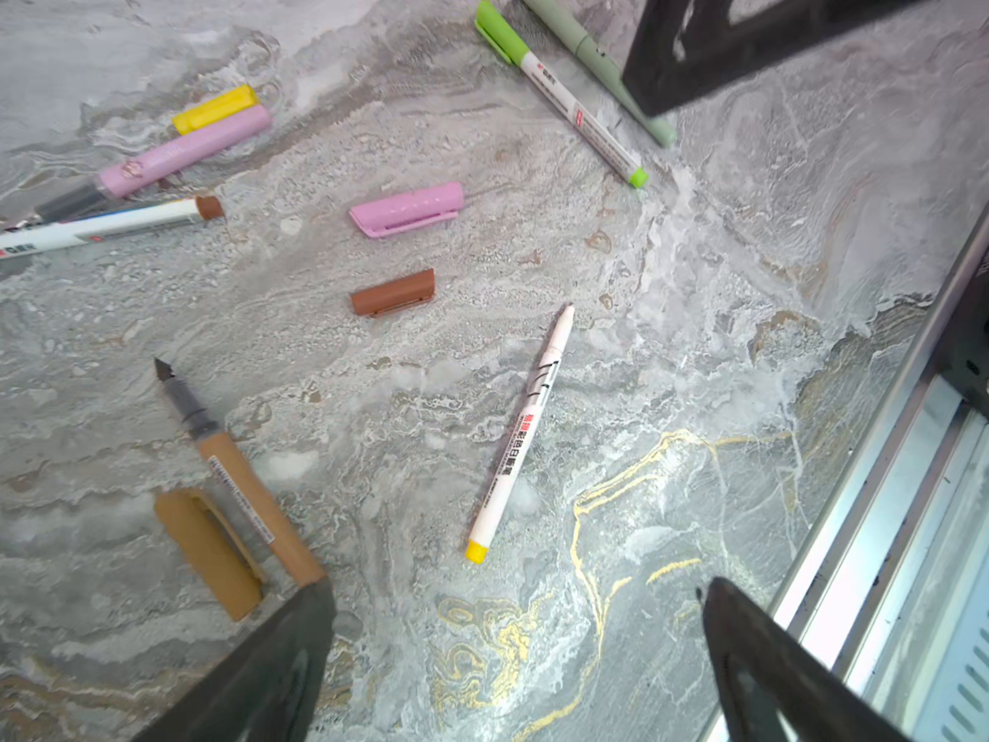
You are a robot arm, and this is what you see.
1. Would a rightward sideways sweep of the gripper, in the camera's view, be the direction that could clip the brown-end pen at (77, 230)?
No
2. Measuring the loose tan cap at (209, 552)'s sideways offset from the gripper along the camera's right-to-left axis, is it positive or negative?
Positive
3. If the image is split into two equal columns numbered 0 and 1 from the left, which holds the loose tan cap at (209, 552), column 0 or column 1?
Column 0
4. Holding the yellow cap at (216, 109) still, which way must the gripper be shifted, right or left as the camera sees it, to end up at the yellow cap at (216, 109)?
Left
5. Which direction, left or right as seen in the image, should the brown cap at (394, 293) be nudged to get it farther from the tan pen at (245, 488)?
Right
6. Does nudging the brown cap at (394, 293) toward the left edge of the picture mean closing in on the yellow cap at (216, 109) sideways?
Yes
